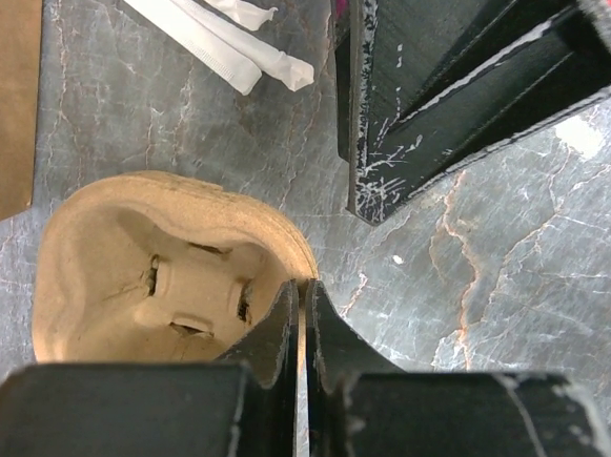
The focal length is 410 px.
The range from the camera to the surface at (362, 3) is 0.084 metres.
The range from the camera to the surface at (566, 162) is 0.206 metres.
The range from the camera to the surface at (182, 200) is 0.139 metres.
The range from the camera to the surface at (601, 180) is 0.209 metres.
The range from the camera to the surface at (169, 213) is 0.140 metres.
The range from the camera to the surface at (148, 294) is 0.181 metres.
